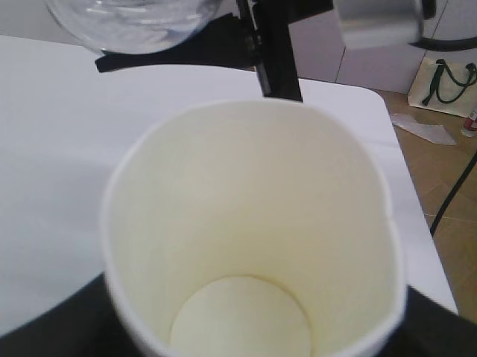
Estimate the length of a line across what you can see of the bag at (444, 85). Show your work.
True span ≈ 25.8 cm
Edge pixels: (439, 111), (450, 62)
Apparent span = √((450 − 439)² + (111 − 62)²) = 50 px
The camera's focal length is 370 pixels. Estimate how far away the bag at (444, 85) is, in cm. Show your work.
Depth = focal length × true span ÷ apparent span = 370 × 25.8 ÷ 50 = 190.9 cm
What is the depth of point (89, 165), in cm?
32.3
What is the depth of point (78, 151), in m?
0.337
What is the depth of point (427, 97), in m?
2.017
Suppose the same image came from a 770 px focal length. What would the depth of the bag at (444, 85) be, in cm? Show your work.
Depth = focal length × true span ÷ apparent span = 770 × 25.8 ÷ 50 = 397.3 cm
